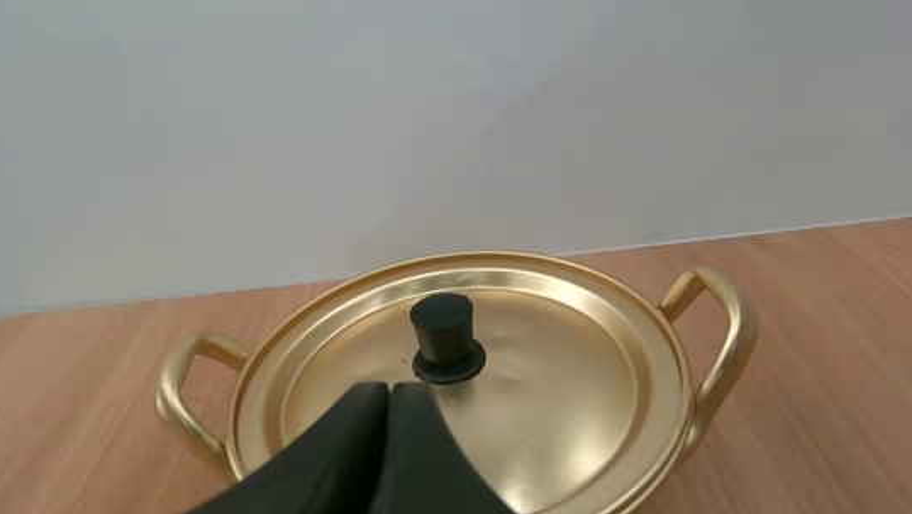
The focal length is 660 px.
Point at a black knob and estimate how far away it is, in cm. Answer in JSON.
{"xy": [450, 355], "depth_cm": 22.5}
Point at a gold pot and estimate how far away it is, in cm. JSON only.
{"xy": [582, 409], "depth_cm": 20.8}
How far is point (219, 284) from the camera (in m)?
0.45
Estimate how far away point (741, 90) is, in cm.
39.9
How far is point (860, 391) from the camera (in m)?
0.31
